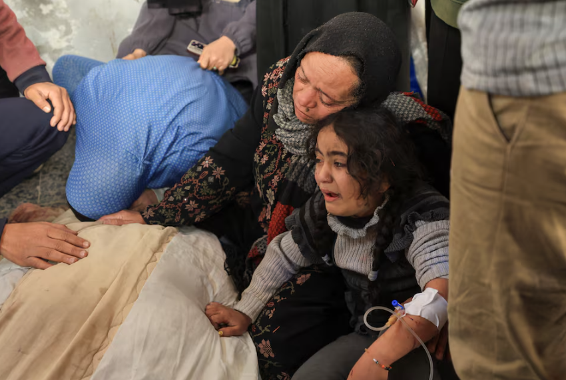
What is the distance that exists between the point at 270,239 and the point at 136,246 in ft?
1.17

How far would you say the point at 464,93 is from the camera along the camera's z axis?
457mm

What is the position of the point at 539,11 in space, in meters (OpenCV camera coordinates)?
(0.22, -0.15, 0.39)

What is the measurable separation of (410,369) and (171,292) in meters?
0.56

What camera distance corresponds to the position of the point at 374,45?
0.99m

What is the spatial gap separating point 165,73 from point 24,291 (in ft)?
2.40

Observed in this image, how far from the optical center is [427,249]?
882 mm

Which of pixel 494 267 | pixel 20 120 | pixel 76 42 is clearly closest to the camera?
pixel 494 267

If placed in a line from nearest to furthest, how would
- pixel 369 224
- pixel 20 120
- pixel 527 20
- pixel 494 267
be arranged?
pixel 527 20 < pixel 494 267 < pixel 369 224 < pixel 20 120

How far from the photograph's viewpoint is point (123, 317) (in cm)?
103

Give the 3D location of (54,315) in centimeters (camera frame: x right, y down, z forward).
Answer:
(-50, 27, 100)

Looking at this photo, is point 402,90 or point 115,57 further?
point 115,57

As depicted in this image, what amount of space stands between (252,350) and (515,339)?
2.30ft

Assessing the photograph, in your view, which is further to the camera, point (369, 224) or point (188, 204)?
point (188, 204)

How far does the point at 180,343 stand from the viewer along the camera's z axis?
100cm

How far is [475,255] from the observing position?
1.69ft

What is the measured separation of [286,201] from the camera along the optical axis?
1206 millimetres

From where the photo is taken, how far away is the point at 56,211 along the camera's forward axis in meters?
1.42

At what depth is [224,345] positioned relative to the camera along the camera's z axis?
108 cm

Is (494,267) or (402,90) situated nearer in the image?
(494,267)

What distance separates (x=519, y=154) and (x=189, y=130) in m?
1.08

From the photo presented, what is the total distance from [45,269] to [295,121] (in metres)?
0.71

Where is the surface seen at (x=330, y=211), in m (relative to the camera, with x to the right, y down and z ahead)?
(0.10, 0.05, 0.97)
